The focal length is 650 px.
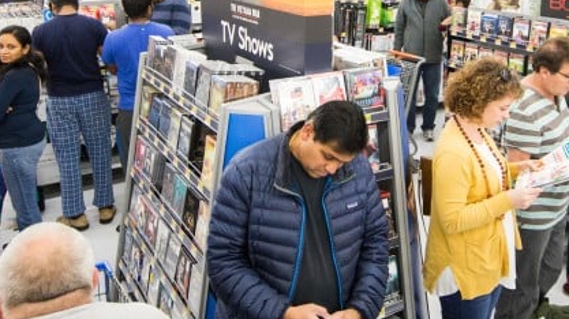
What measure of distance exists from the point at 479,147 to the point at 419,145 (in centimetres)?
462

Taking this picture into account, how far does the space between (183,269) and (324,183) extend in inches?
40.6

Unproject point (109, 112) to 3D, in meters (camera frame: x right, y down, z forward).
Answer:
(-1.36, -0.37, 5.01)

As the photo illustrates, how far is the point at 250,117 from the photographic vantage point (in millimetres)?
2383

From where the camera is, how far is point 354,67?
2.67 metres

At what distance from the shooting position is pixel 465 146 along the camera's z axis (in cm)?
260

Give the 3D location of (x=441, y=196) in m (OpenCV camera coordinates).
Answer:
(0.63, 0.15, 2.60)

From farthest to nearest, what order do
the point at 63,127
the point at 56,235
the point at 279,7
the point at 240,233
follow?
the point at 63,127, the point at 279,7, the point at 240,233, the point at 56,235

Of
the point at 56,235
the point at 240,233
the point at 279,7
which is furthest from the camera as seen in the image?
the point at 279,7

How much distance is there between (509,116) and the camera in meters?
3.17

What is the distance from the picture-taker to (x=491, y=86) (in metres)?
2.57

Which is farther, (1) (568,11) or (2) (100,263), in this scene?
(1) (568,11)

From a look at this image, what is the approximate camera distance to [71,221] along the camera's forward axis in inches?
200

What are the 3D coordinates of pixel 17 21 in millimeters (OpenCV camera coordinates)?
(-2612, -1354, 6249)

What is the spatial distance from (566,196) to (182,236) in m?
1.84

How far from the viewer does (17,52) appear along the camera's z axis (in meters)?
4.18

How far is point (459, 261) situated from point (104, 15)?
5068mm

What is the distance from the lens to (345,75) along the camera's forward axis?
8.10 ft

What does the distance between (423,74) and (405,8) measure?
76cm

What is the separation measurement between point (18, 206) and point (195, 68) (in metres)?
2.46

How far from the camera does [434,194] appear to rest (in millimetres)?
2653

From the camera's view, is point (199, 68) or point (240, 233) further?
point (199, 68)

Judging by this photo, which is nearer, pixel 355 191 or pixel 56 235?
pixel 56 235
